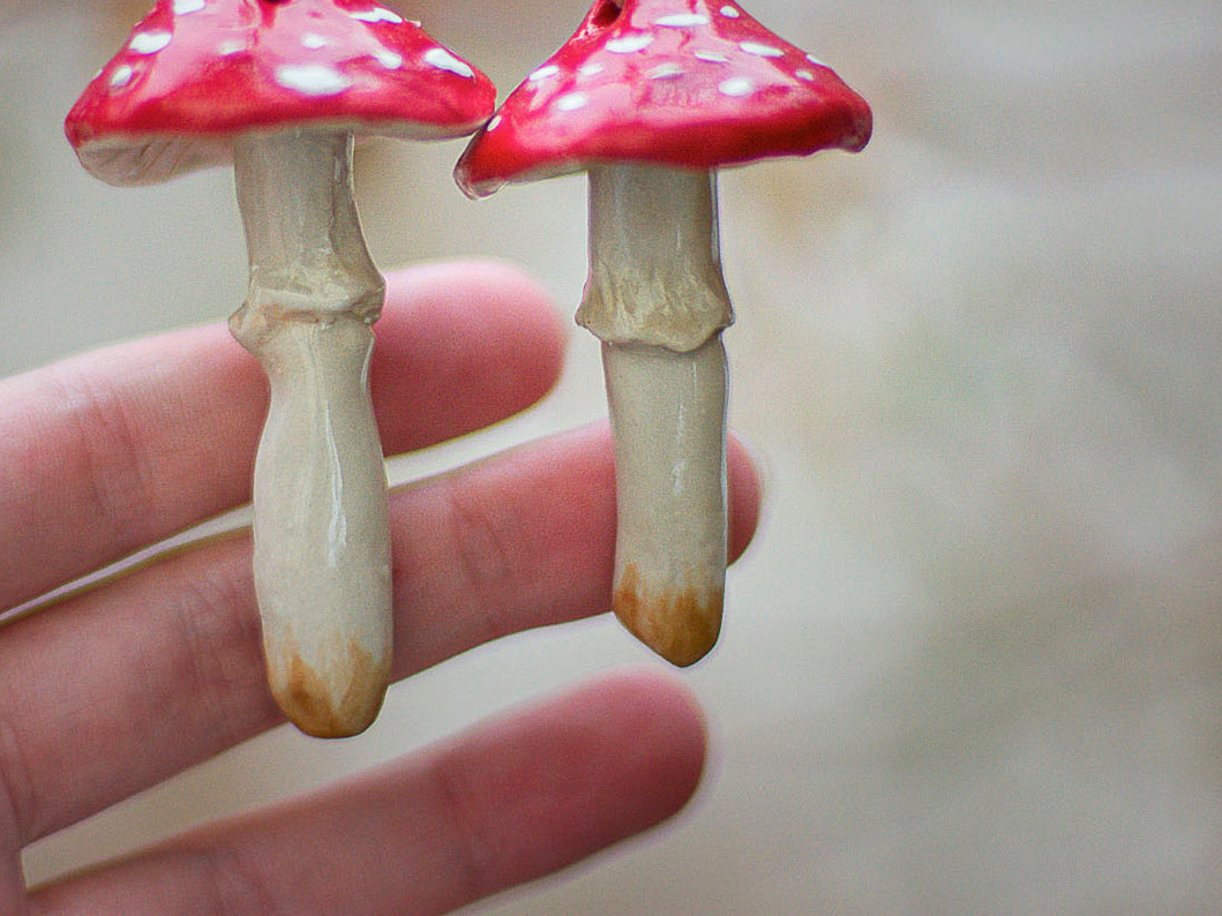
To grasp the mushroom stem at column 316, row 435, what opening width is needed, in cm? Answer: 1.1 cm.
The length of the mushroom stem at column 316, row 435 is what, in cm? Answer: 5.9 cm.
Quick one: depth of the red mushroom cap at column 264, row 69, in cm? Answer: 14.8 cm.
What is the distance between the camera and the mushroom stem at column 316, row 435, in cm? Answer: 16.2 cm.
